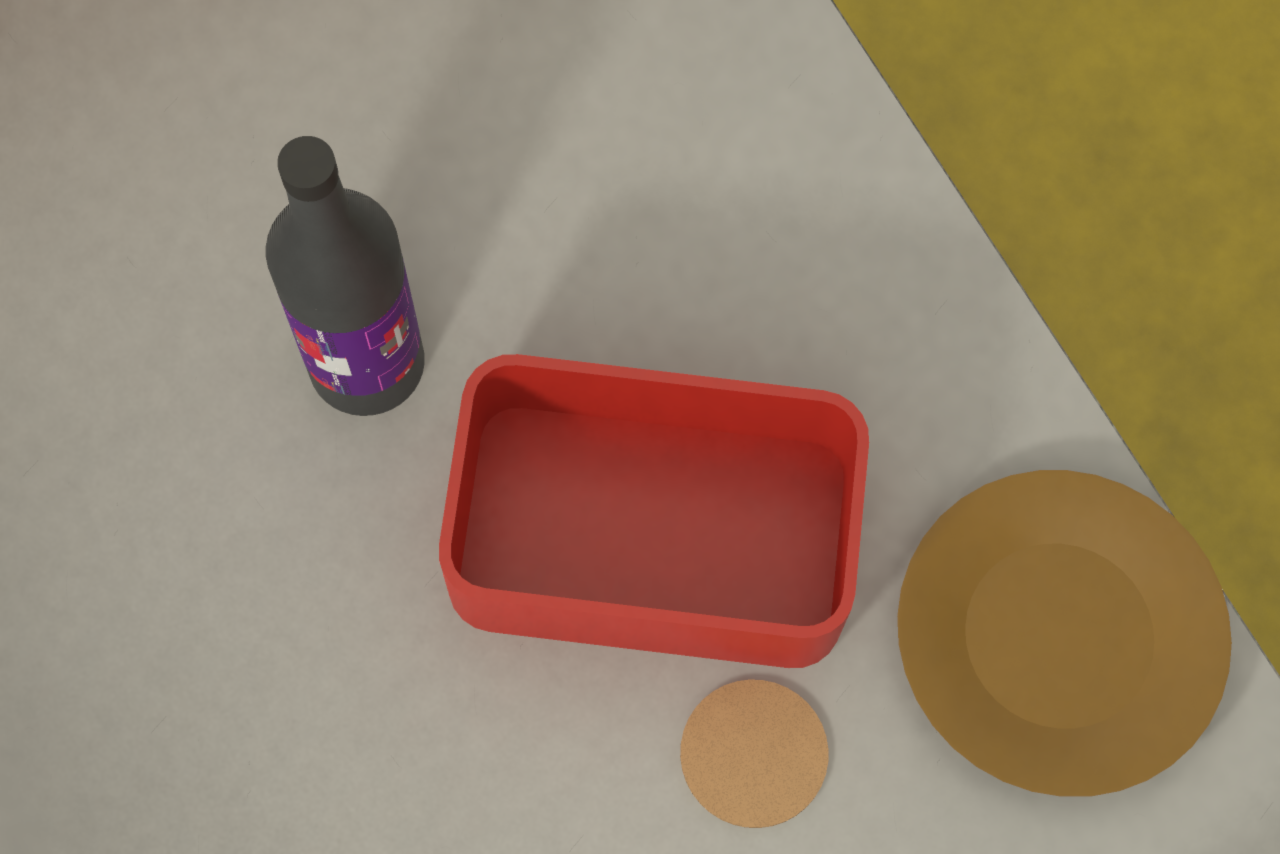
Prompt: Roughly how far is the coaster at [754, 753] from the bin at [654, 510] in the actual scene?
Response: That's roughly 17cm.

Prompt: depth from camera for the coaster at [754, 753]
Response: Depth: 135cm.

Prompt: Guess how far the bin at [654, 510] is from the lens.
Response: Somewhere near 140cm.

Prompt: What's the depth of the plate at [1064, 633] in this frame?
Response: Estimated at 138cm.

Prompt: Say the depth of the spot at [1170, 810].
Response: The camera is 135cm from the spot at [1170, 810].

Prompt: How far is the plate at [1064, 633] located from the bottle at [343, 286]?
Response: approx 50cm

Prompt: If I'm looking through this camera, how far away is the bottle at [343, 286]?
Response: 123cm.

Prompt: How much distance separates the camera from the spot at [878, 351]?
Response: Maybe 144cm.

